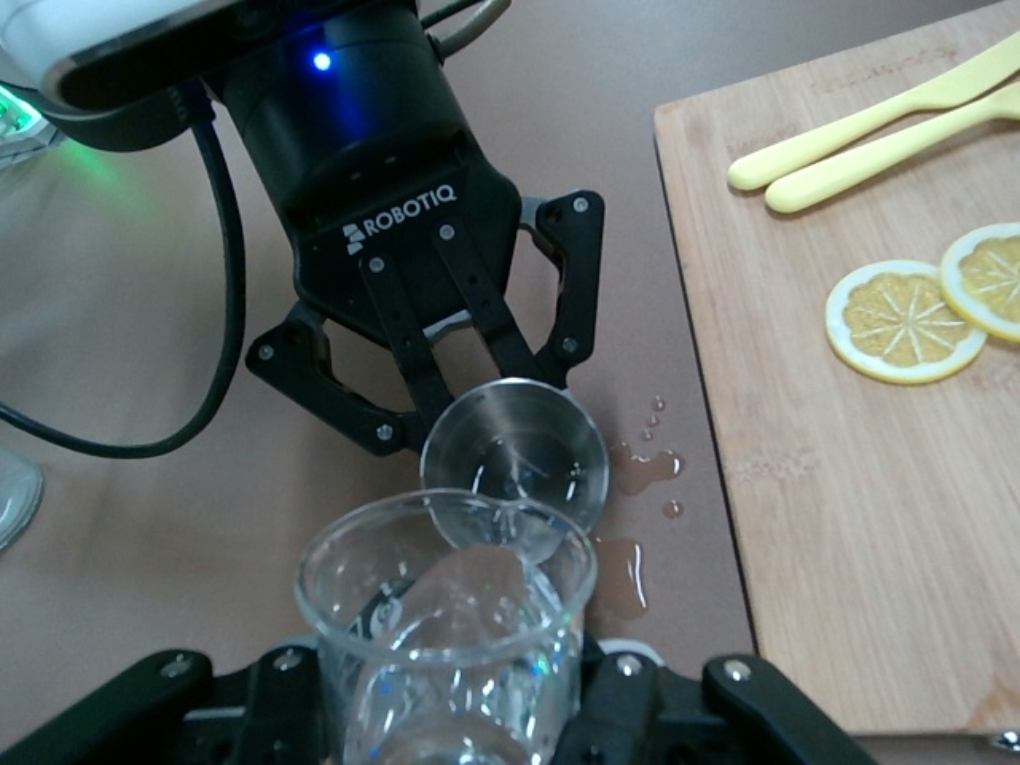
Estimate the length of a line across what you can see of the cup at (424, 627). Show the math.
Physical size ≈ 5.1 cm
Opposite edges: (314, 627), (582, 627)
Apparent size = 582 − 314 = 268 px
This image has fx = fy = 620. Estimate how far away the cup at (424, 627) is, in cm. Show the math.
Distance from the camera = focal length × physical size ÷ apparent size = 620 × 5.1 ÷ 268 = 11.8 cm
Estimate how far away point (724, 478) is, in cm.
26.6
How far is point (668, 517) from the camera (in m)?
0.265
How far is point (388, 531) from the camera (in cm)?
14.3
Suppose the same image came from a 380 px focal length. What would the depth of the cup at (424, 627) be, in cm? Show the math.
Distance from the camera = focal length × physical size ÷ apparent size = 380 × 5.1 ÷ 268 = 7.2 cm
